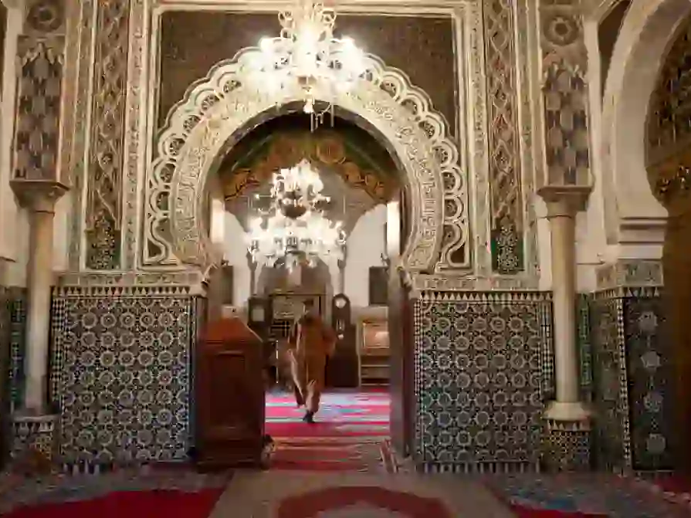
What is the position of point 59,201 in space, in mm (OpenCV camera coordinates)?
(-1695, -339, 4322)

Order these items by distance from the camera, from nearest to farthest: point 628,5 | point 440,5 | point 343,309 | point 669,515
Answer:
point 669,515 → point 628,5 → point 440,5 → point 343,309

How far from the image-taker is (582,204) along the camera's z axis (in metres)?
4.29

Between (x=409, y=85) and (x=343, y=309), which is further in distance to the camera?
(x=343, y=309)

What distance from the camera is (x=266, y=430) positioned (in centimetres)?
606

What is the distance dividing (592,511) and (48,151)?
3.35 m

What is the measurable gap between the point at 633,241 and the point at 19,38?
143 inches

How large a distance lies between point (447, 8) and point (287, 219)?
5.32m

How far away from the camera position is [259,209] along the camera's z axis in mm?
10576

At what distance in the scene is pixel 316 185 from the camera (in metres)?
8.17

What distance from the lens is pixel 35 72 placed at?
4191 mm

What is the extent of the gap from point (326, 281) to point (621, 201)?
8304 millimetres

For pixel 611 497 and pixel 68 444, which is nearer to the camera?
pixel 611 497

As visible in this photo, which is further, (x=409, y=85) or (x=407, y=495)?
(x=409, y=85)

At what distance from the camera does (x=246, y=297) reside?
12.1m

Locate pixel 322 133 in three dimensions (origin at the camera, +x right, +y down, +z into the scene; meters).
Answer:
(-0.16, -0.85, 4.99)

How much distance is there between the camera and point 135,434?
422cm

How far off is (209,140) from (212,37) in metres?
0.69

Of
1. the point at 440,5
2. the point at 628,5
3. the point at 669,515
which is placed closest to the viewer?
the point at 669,515

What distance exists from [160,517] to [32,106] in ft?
8.02

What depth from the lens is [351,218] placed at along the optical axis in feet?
40.5

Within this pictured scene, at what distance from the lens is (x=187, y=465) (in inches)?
166

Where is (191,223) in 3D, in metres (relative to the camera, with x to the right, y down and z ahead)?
(-0.93, -0.21, 4.43)
